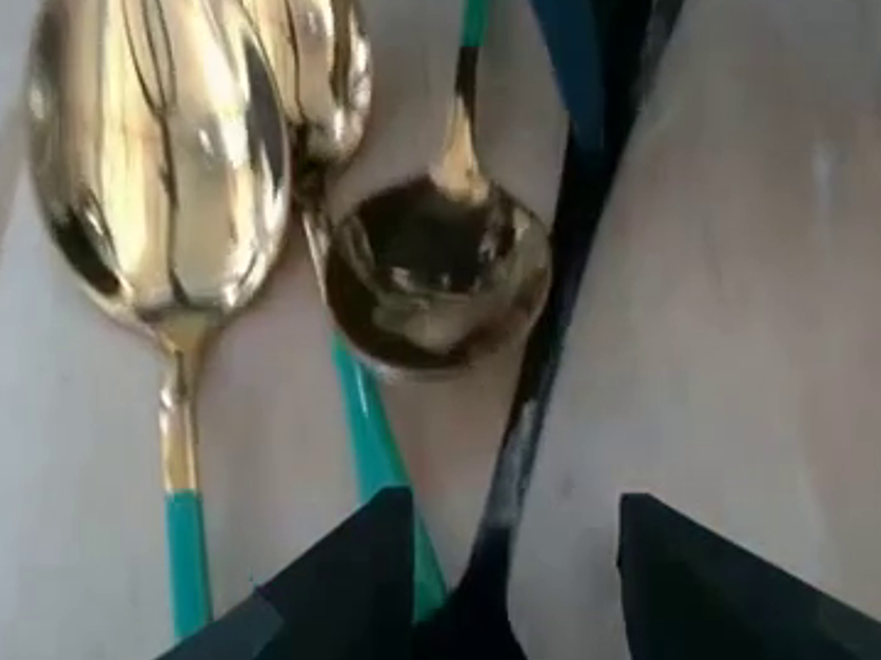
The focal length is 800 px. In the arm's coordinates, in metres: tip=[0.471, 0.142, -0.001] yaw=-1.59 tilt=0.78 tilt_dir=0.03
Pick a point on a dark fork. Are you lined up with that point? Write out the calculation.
Dark fork: at (521, 445)
Going straight down, the gripper lands at: (518, 543)
Error right in the image ≈ 0.001 m
Error up in the image ≈ 0.016 m
Image right, in the arm's axes = (cos(yaw), sin(yaw)) = (cos(-1.59), sin(-1.59)) = (-0.019, -1.000)
Image up, in the arm's axes = (-sin(yaw), cos(yaw)) = (1.000, -0.019)
Move = error right × image right + error up × image up = 0.001 × (-0.019, -1.000) + 0.016 × (1.000, -0.019) = (0.016, -0.001) m
Target = tip + move = (0.471, 0.142) + (0.016, -0.001) = (0.487, 0.141) m
Distance to move = √(0.016² + (-0.001)²) = 0.016 m
Lined up (within 0.02 m)? 0.016 < 0.02, so yes
